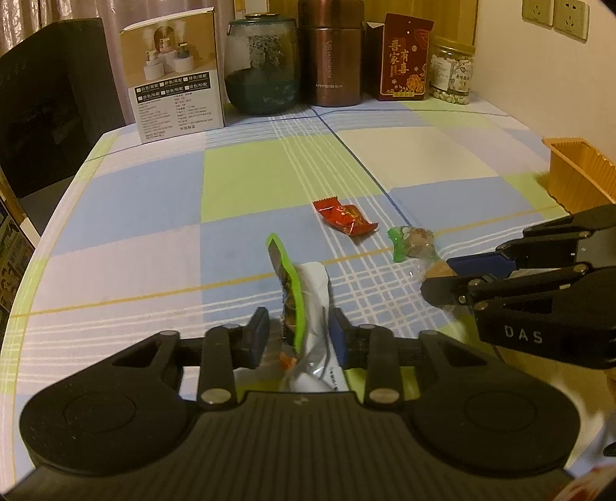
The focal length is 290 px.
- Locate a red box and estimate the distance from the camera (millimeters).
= 404,58, 414 mm
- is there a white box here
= Yes.
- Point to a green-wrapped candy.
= 410,241
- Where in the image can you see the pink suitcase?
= Not in frame.
